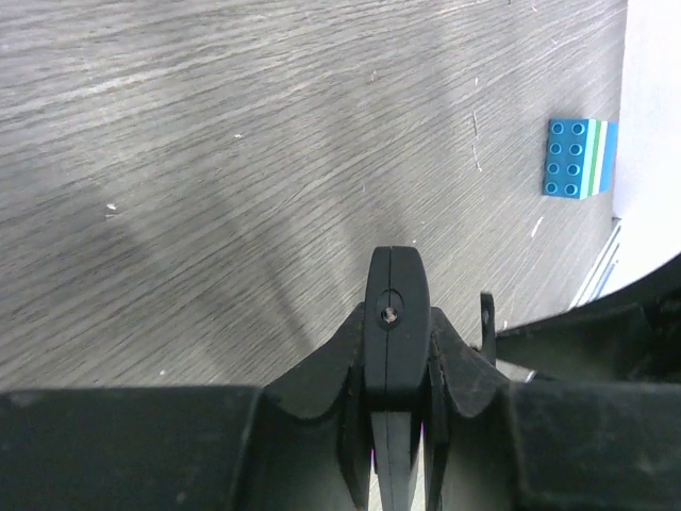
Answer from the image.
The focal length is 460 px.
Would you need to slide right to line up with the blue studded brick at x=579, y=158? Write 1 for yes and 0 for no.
1
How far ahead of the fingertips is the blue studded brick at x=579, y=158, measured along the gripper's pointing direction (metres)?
0.216 meters
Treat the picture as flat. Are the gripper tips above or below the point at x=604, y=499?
above
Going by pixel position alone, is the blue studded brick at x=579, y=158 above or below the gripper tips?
above
